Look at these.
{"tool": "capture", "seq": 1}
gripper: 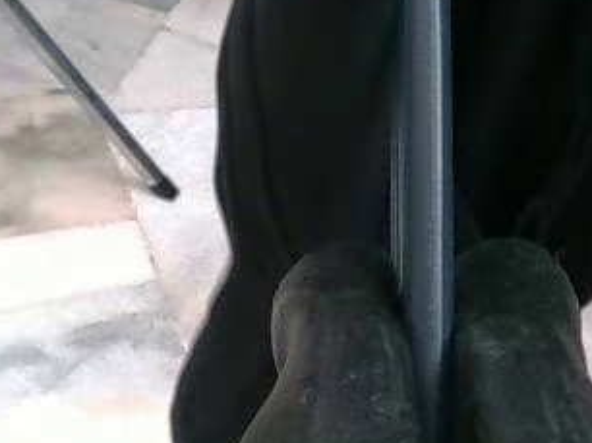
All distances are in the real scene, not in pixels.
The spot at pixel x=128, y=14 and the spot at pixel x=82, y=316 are 23 inches apart.
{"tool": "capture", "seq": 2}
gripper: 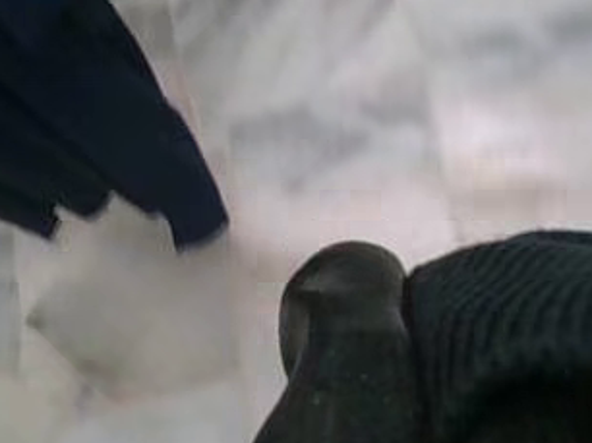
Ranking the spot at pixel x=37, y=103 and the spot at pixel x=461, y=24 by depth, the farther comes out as the spot at pixel x=461, y=24.
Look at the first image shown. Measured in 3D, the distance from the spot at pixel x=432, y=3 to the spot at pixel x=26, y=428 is 33 inches.
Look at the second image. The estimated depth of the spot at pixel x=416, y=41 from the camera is 35 inches.
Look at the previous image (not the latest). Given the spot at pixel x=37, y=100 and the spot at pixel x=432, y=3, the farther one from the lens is the spot at pixel x=37, y=100.
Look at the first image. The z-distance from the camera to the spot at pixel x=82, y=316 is 37 inches.
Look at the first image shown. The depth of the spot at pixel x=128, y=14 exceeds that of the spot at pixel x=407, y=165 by 48 inches.
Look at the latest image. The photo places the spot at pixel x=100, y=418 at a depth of 35 inches.
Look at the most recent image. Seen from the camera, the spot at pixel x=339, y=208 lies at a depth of 34 inches.
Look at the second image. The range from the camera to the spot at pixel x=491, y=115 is 33 inches.
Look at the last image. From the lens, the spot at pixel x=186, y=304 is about 35 inches away.
